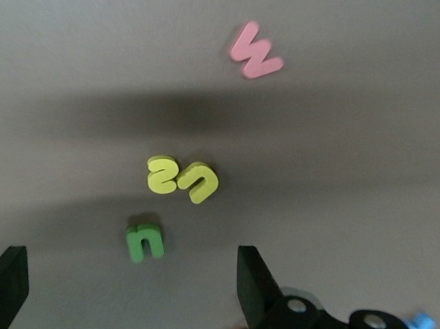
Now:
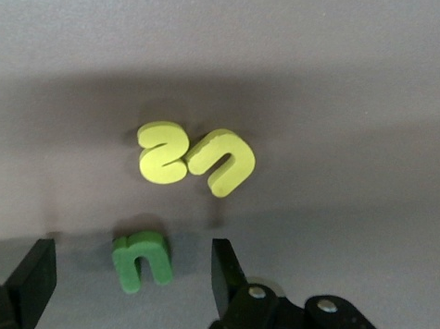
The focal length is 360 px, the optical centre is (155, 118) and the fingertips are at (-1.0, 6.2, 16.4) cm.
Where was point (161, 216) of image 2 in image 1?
[159, 213]
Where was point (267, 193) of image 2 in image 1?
[225, 203]
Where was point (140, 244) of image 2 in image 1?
[144, 231]
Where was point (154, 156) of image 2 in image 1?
[157, 177]
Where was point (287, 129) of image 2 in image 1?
[239, 164]
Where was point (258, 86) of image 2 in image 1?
[223, 135]
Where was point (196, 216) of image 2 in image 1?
[181, 214]
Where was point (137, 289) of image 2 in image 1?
[141, 261]
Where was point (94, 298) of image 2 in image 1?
[112, 266]
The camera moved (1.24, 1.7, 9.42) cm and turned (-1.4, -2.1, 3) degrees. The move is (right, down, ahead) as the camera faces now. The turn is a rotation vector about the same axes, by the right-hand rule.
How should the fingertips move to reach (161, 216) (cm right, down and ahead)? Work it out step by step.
Match in image 1: (159, 213)
Lens distortion: small
Corrected for the turn = (159, 213) rotated by (1.4, 2.1, -3) degrees = (177, 203)
Shift in x = 177 - 161 = 16 px
Pixels from centre = 177 - 155 = 22 px
Depth = (focal length · move right - pixels from centre · move ahead) / shift = (360 · 1.24 - 22 · 9.42) / 16 = (446.4 - 207.24) / 16 = 239.16 / 16 = 14.9 cm
Right of the camera = (x - centre x) · depth / focal length = (161 - 155) · 14.9 / 360 = 0.2 cm
Down from the camera = (y - centre y) · depth / focal length = (216 - 118) · 14.9 / 360 = 4.1 cm
From the fingertips = (right, down, depth) - fingertips = (0.2, 4.1, 14.9) - (-1.0, 6.2, 16.4) = (1.2, -2.1, -1.5) cm
Between the fingers? no
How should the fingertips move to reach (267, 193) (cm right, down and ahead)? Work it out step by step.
Match in image 1: (225, 203)
Lens distortion: small
Corrected for the turn = (225, 203) rotated by (1.4, 2.1, -3) degrees = (243, 190)
Shift in x = 243 - 267 = -24 px
Pixels from centre = 243 - 155 = 88 px
Depth = (focal length · move right - pixels from centre · move ahead) / shift = (360 · 1.24 - 88 · 9.42) / (-24) = (446.4 - 828.96) / (-24) = -382.56 / (-24) = 15.9 cm
Right of the camera = (x - centre x) · depth / focal length = (267 - 155) · 15.9 / 360 = 4.9 cm
Down from the camera = (y - centre y) · depth / focal length = (193 - 118) · 15.9 / 360 = 3.3 cm
From the fingertips = (right, down, depth) - fingertips = (4.9, 3.3, 15.9) - (-1.0, 6.2, 16.4) = (5.9, -2.9, -0.5) cm
Between the fingers? no
